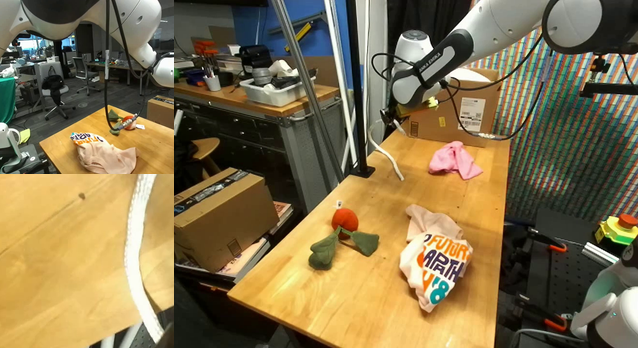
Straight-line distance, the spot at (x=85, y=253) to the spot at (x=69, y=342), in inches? 5.4 inches
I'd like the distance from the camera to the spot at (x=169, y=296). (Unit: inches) 16.2 inches
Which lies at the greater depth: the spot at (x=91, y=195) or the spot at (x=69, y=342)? The spot at (x=69, y=342)
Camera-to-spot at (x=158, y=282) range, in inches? 15.7 inches
